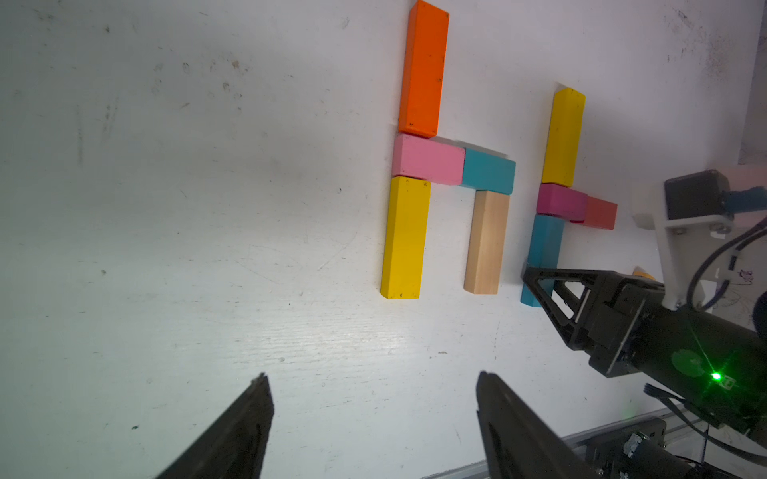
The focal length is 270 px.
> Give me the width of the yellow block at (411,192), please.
3.1 cm
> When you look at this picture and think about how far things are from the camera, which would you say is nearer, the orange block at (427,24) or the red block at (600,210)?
the orange block
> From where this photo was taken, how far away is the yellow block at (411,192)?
20.6 cm
